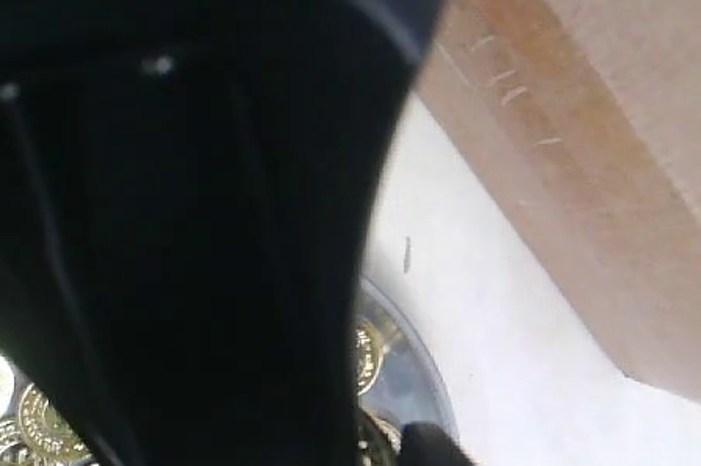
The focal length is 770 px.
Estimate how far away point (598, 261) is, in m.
0.257
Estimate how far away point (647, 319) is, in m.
0.257
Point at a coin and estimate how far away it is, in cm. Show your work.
Pixel: (47, 435)
Opposite edges: (21, 401), (69, 460)
Span in pixels = sqrt((69 - 21)^2 + (460 - 401)^2) = 76 px
True span: about 2.7 cm
Distance from the camera = focal length * true span / span in pixels = 770 * 2.7 / 76 = 27.4 cm
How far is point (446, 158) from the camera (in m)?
0.296
